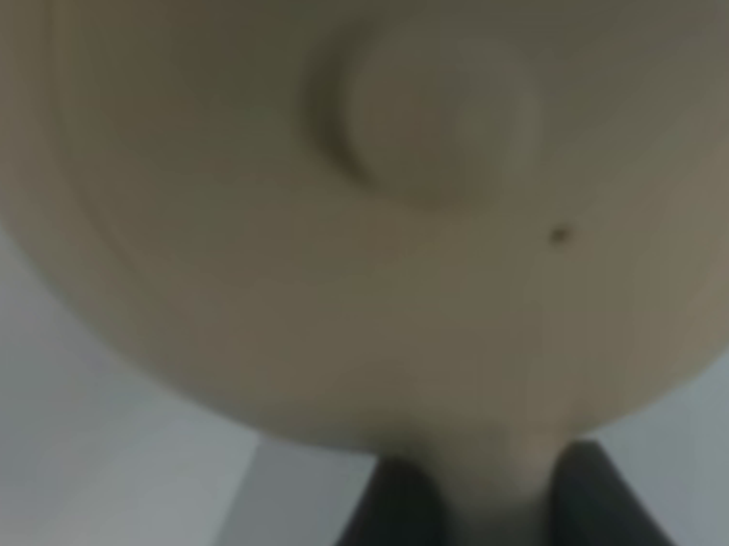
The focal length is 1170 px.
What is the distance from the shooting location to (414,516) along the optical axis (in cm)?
10.1

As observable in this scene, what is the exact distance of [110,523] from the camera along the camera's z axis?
0.284 metres

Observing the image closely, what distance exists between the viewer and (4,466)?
0.255 meters

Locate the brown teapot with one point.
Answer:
(420, 87)

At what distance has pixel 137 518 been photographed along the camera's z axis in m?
0.290

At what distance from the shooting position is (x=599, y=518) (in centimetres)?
9.8

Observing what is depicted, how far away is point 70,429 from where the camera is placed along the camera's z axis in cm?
26.4

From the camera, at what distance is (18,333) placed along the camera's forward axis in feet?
0.803

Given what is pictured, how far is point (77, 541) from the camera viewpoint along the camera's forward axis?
278mm
